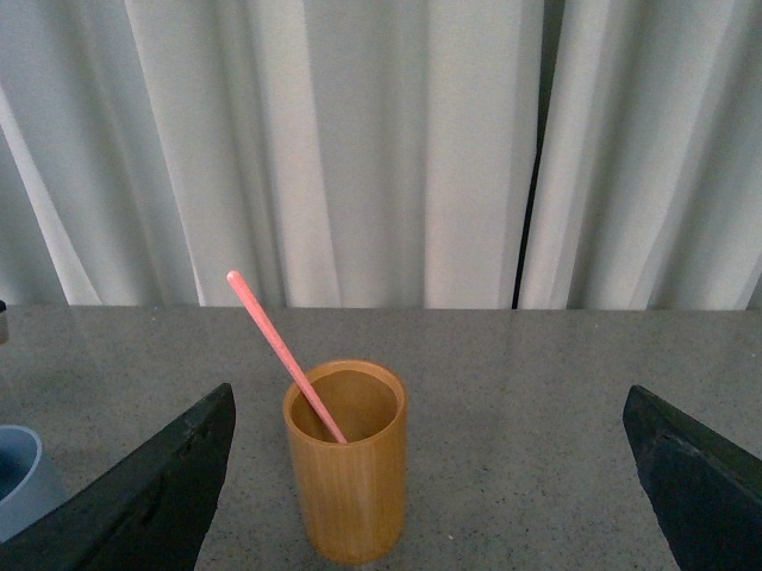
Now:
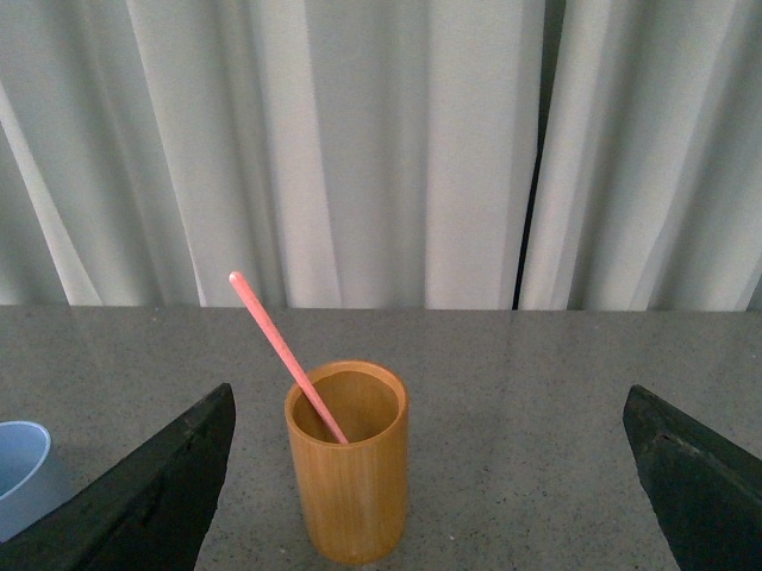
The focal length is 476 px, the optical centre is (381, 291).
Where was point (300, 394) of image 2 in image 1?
[299, 393]
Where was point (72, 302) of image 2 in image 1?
[71, 302]
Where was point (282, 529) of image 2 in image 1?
[281, 529]
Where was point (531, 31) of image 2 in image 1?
[530, 30]
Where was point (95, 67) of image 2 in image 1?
[94, 66]
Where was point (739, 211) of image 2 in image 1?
[739, 209]
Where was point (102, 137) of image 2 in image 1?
[101, 136]
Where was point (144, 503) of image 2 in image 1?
on the gripper
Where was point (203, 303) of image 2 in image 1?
[202, 303]
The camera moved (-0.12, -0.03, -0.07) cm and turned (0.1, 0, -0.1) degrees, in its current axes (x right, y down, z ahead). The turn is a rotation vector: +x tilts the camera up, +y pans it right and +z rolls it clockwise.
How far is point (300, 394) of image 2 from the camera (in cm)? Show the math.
Same point in image 1: (299, 393)
Lens distortion: small
Without the rotation = (299, 393) rotated by (-0.1, 0, 0.1) degrees = (299, 394)
Shift in x = 299 - 300 = -1 px, too small to triangulate
Depth by eye ≈ 32.1 cm
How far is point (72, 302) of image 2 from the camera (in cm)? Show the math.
Same point in image 1: (71, 302)
Lens distortion: small
Without the rotation = (71, 302) rotated by (-0.1, 0, 0.1) degrees = (71, 302)
Shift in x = 71 - 72 = -1 px, too small to triangulate
Depth by eye ≈ 66.9 cm
